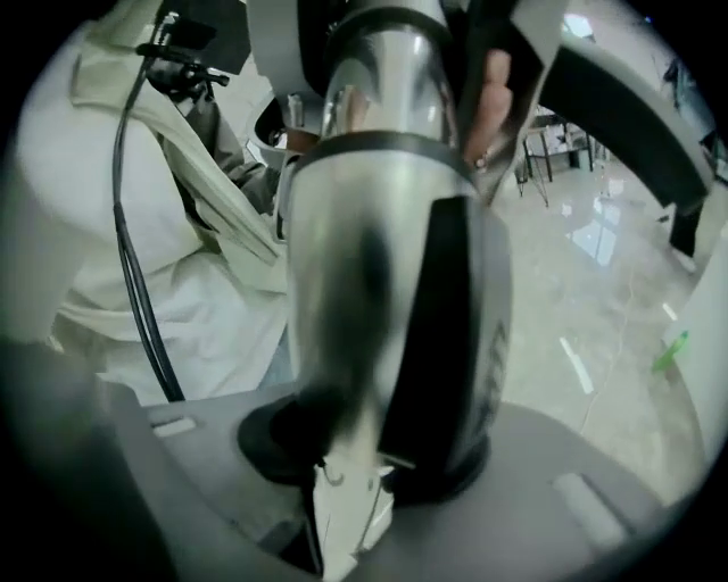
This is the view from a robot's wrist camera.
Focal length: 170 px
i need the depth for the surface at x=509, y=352 I'd estimate 62.7 centimeters.
